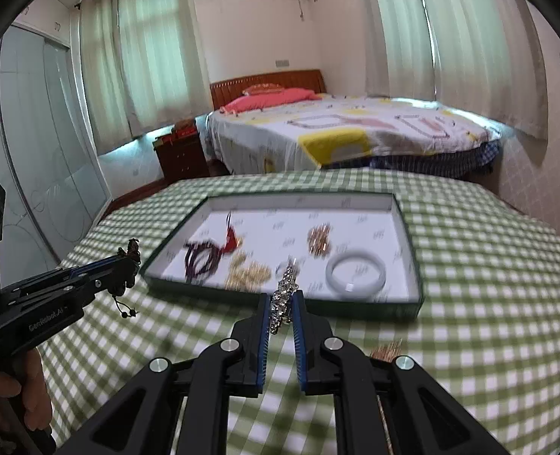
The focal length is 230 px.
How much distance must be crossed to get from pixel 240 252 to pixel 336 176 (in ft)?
1.032

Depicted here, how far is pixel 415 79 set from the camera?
1.251 metres

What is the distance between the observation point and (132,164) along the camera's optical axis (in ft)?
6.862

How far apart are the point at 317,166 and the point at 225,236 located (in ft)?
1.048

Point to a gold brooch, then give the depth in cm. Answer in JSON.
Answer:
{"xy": [320, 241], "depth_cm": 29.4}

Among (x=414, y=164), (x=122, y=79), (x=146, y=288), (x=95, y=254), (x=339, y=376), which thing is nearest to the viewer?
(x=339, y=376)

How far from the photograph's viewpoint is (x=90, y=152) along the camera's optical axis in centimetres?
176.2

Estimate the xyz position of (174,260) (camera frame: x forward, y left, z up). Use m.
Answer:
(0.321, 0.158, -0.048)

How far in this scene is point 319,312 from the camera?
205 mm

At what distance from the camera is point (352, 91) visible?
2098 millimetres

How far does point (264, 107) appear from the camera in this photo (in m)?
1.877

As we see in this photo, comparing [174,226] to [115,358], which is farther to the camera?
[174,226]

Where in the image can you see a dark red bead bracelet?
(201, 260)

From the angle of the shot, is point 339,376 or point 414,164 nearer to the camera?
point 339,376

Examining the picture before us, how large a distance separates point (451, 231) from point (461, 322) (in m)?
0.163

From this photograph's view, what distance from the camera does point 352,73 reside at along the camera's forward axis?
1964mm

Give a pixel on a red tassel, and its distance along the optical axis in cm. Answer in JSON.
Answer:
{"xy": [231, 241], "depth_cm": 32.2}

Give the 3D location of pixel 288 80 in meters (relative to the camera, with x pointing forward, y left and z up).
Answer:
(2.320, -0.094, 1.732)

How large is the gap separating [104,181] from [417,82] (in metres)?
3.104

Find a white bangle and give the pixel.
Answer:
(356, 277)

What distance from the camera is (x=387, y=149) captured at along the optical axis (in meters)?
0.630
